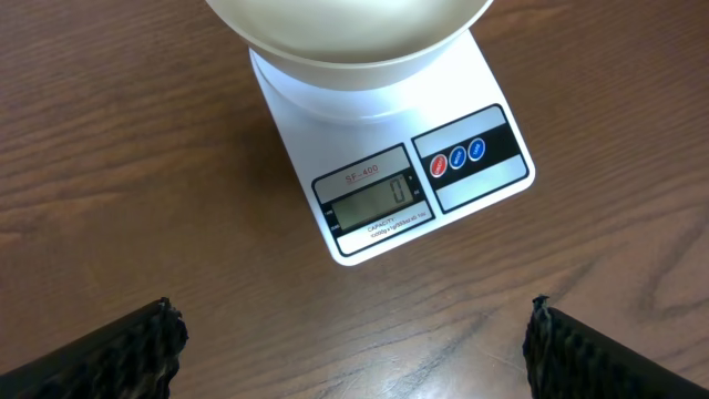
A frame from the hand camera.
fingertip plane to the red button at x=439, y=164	16 centimetres.
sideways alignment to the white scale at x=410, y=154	4 centimetres to the right.
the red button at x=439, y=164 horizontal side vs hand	Right.
